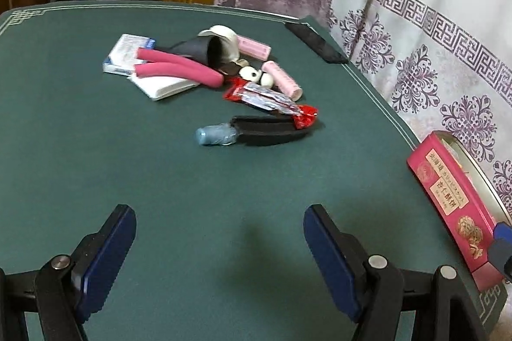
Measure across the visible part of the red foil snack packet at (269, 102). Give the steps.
True span: about 11.0 cm
Opposite edges: (231, 87), (314, 121)
Span in pixels = sqrt((314 - 231)^2 + (121 - 87)^2) = 90 px
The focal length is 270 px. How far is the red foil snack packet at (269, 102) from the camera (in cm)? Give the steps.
Depth = focal length * true span / span in pixels = 270 * 11.0 / 90 = 33.0 cm
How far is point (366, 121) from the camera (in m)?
0.37
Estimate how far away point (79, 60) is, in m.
0.33
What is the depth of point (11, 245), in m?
0.15
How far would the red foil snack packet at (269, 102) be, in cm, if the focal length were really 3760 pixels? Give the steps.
Depth = focal length * true span / span in pixels = 3760 * 11.0 / 90 = 459.6 cm
